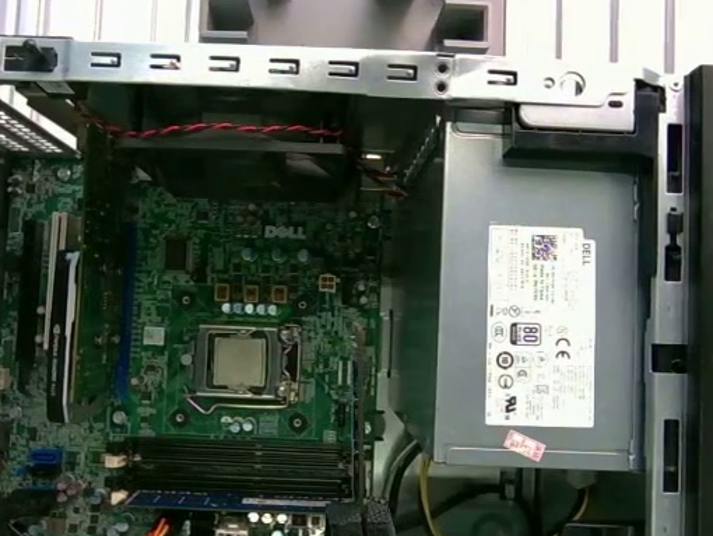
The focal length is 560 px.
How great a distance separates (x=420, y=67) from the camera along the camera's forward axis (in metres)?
0.21

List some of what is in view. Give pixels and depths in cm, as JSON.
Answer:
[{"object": "processor socket", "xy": [239, 360], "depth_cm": 34.3}]

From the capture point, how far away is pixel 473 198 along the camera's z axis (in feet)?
0.73

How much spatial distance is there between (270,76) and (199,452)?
0.778 feet

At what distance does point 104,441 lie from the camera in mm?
336

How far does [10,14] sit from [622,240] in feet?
1.35

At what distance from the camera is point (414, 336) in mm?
273

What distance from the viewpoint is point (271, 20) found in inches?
14.91

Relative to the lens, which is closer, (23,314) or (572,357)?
(572,357)

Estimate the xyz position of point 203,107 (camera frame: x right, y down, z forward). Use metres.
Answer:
(-0.060, -0.063, 0.217)

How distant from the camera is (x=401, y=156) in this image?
1.017 feet

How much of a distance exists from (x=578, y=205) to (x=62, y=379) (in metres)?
0.26

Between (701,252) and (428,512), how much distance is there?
204 mm

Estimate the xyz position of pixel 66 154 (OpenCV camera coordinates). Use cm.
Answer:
(-18.6, -7.3, 34.7)

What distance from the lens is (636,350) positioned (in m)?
0.22

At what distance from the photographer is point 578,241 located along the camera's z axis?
0.22 m

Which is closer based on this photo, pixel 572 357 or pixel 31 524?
pixel 572 357
